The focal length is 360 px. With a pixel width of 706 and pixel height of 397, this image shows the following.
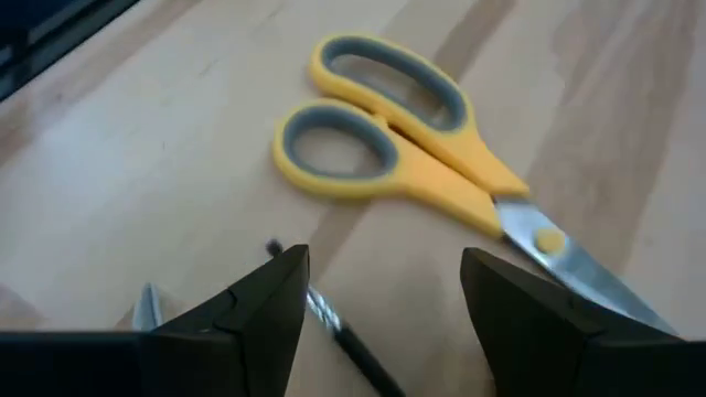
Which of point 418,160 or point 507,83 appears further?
point 507,83

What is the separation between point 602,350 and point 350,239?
3.35 inches

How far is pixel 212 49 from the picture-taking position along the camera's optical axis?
0.156 metres

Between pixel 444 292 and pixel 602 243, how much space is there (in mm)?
67

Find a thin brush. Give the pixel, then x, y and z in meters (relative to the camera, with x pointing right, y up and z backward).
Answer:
(352,344), at (0.000, -0.046, -0.114)

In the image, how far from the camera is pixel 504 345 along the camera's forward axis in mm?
80

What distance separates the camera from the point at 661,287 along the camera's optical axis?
5.14 inches

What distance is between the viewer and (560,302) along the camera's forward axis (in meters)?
0.068

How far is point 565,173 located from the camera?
0.146 metres

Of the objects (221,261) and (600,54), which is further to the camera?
(600,54)

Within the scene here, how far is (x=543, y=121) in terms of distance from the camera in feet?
0.508

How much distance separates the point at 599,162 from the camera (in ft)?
0.489

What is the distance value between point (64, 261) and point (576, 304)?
0.485 feet

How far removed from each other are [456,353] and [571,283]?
4.9 centimetres

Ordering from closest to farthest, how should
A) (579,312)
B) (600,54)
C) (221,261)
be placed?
(579,312), (221,261), (600,54)

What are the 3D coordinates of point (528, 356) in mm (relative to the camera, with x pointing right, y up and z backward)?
(35, -31, -71)

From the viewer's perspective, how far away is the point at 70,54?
0.491ft

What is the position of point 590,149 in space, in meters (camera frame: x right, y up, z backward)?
(0.101, 0.022, -0.151)
